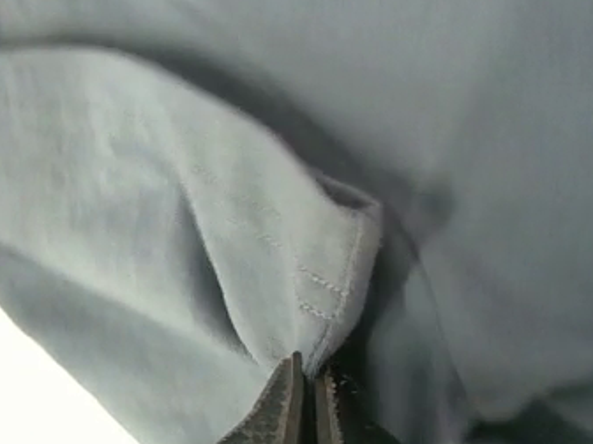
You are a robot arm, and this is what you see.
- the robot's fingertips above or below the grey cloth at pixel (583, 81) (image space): Below.
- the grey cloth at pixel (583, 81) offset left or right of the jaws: 5 cm right.
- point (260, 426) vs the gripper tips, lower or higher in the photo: Lower.
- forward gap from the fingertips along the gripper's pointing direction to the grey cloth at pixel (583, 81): 2 cm.
